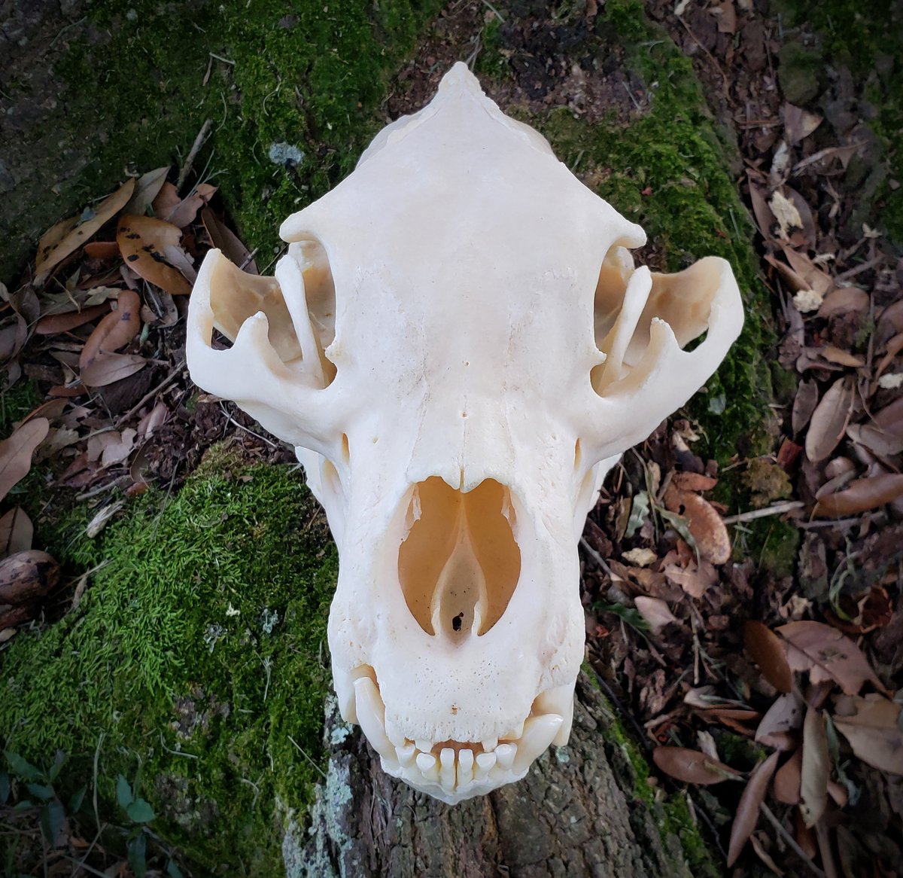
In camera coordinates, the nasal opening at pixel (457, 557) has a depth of 29.0cm.
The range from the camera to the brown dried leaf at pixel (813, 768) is 40.2cm.
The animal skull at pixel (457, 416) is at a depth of 25.8cm.
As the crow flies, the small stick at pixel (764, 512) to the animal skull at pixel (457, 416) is 23.0cm.
